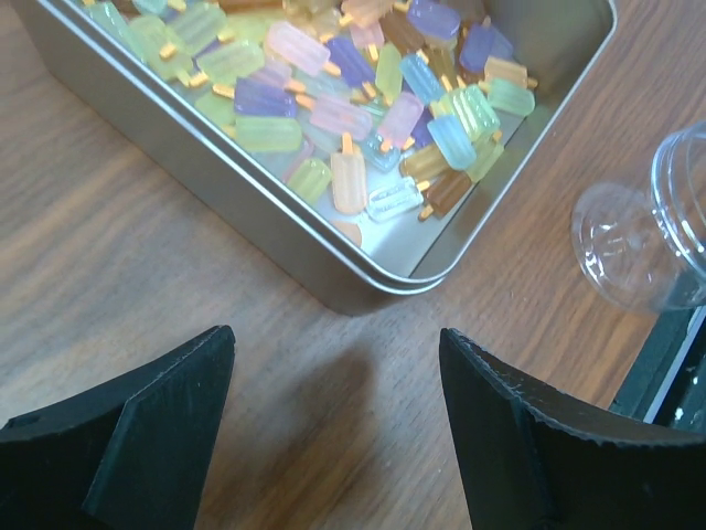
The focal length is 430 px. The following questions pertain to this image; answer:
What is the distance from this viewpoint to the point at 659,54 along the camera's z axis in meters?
0.298

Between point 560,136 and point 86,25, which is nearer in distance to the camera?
point 86,25

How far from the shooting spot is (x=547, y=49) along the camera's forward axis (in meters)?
0.227

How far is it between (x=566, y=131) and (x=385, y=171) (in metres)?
0.125

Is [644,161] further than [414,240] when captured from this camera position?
Yes

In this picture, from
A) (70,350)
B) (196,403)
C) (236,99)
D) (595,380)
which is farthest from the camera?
(595,380)

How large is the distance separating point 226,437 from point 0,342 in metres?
0.083

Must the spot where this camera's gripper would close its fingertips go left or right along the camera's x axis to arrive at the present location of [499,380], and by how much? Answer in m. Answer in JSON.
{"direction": "right", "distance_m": 0.040}

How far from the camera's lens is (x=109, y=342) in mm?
153

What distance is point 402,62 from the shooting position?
0.214 m

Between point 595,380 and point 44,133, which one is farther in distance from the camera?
point 595,380

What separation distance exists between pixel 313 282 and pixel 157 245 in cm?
6.3

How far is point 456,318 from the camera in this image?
19.8 cm

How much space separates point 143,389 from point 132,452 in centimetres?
1.3

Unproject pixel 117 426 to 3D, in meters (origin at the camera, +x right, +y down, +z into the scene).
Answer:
(-0.044, 0.028, 0.077)

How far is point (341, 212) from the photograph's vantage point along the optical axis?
0.629 ft

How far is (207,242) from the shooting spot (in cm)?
17.3

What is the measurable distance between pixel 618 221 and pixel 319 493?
0.607 ft

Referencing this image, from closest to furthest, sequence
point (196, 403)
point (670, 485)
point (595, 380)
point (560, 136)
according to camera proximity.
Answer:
point (670, 485) < point (196, 403) < point (595, 380) < point (560, 136)

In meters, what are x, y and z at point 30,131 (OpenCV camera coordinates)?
(-0.126, -0.052, 0.163)

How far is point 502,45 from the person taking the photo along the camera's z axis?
23.8 centimetres

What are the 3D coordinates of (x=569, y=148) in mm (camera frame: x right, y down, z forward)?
(122, -70, 248)

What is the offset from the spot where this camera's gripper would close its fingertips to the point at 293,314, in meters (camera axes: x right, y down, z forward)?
(-0.019, -0.006, 0.028)

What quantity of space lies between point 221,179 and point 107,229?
2.19 inches

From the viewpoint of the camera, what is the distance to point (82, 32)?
125mm

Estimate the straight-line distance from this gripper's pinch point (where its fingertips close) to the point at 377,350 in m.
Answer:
0.040

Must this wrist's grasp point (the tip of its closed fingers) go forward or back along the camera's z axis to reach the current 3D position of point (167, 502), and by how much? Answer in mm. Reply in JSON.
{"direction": "back", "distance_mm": 51}
